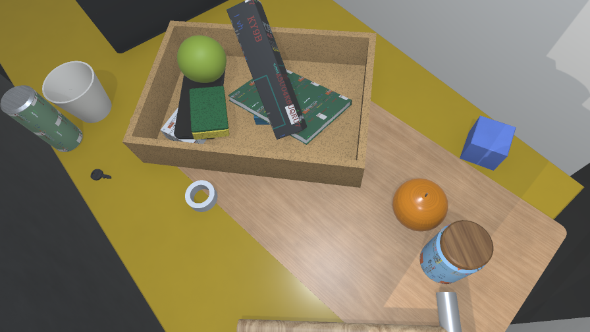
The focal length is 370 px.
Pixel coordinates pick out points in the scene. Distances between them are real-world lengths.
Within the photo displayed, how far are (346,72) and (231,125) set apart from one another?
23.7 centimetres

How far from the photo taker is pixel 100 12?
0.647m

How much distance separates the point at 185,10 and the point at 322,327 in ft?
2.142

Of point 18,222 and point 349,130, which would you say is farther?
point 18,222

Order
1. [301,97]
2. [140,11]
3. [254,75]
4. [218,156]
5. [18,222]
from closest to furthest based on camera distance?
[254,75] < [218,156] < [301,97] < [140,11] < [18,222]

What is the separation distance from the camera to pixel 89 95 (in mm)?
640

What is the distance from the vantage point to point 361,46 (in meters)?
0.664

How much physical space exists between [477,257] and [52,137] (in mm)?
672

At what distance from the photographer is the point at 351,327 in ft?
1.635

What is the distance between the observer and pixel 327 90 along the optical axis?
0.647m

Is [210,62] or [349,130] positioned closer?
[210,62]

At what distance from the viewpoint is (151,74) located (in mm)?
645

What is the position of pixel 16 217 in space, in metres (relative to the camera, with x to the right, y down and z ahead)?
(-0.601, 0.110, 0.805)

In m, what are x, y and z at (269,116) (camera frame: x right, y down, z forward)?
(-0.038, -0.073, 0.555)

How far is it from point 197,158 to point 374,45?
353 mm

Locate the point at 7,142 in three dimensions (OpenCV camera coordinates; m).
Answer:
(-0.815, -0.066, 1.058)

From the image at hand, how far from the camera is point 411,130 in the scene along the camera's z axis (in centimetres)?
64.4

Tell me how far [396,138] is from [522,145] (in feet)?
0.668

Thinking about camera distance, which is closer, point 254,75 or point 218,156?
point 254,75

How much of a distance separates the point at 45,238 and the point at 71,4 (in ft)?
1.759

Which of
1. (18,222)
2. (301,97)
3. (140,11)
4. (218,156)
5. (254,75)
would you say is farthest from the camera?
(18,222)

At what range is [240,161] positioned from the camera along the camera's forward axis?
588 mm

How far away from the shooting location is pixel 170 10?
2.431 ft
